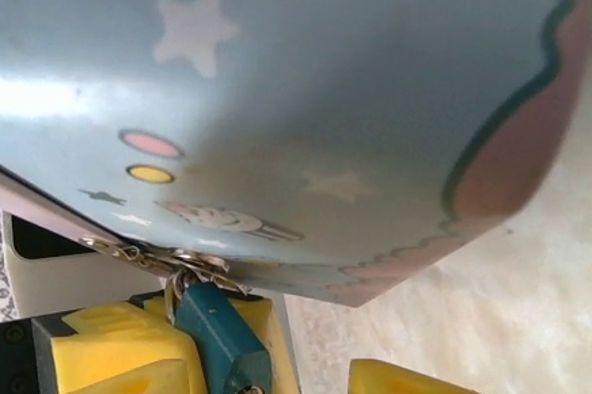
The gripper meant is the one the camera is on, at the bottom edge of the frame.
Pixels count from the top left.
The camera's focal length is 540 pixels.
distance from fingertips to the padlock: 0.3 inches
